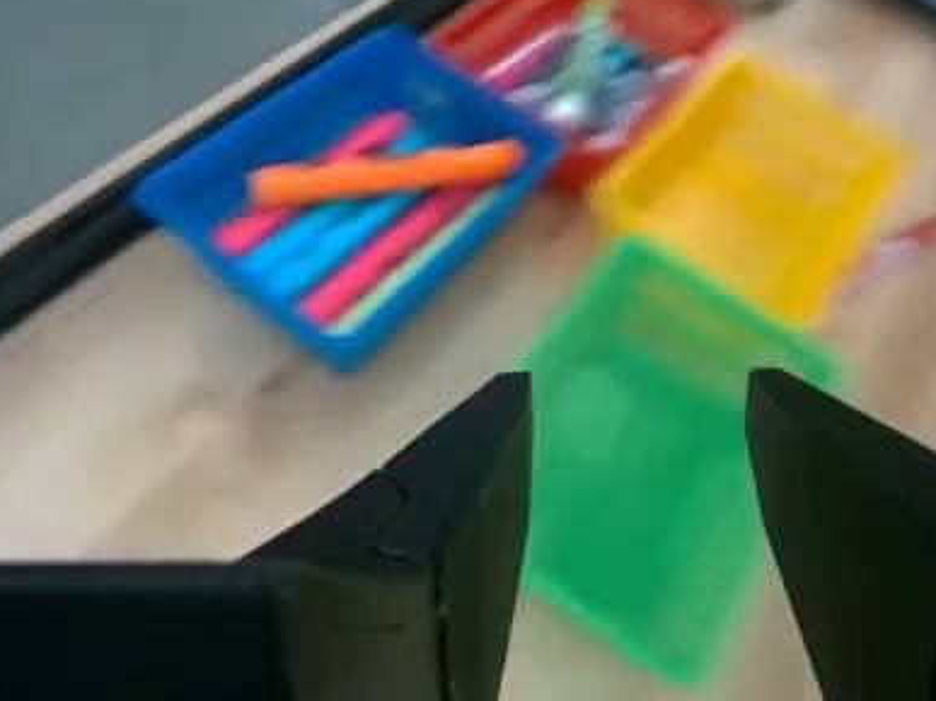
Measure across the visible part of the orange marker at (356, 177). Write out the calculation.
Actual span ≈ 12.7 cm
Edges: (249, 189), (523, 159)
Span in pixels = √((523 − 249)² + (189 − 159)²) = 276 px
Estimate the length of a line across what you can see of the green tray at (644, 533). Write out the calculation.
Actual span ≈ 14.4 cm
Edges: (578, 620), (719, 289)
Span in pixels = √((719 − 578)² + (620 − 289)²) = 360 px
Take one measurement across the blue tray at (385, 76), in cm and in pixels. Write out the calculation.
Actual span ≈ 11.9 cm
Edges: (265, 99), (458, 267)
Span in pixels = √((458 − 265)² + (267 − 99)²) = 256 px
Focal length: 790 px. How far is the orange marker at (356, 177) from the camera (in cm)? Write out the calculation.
Distance from the camera = focal length × actual span / span in pixels = 790 × 12.7 / 276 = 36.4 cm
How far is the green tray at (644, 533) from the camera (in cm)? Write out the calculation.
Distance from the camera = focal length × actual span / span in pixels = 790 × 14.4 / 360 = 31.6 cm
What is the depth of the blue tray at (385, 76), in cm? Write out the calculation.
Distance from the camera = focal length × actual span / span in pixels = 790 × 11.9 / 256 = 36.7 cm
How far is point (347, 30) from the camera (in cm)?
44.3
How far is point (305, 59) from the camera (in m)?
0.423
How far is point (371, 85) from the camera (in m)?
0.403
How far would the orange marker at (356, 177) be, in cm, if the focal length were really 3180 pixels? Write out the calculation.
Distance from the camera = focal length × actual span / span in pixels = 3180 × 12.7 / 276 = 146.3 cm
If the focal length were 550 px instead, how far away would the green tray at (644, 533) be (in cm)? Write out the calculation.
Distance from the camera = focal length × actual span / span in pixels = 550 × 14.4 / 360 = 22.0 cm
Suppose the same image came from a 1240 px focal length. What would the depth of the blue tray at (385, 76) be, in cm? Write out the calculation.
Distance from the camera = focal length × actual span / span in pixels = 1240 × 11.9 / 256 = 57.6 cm
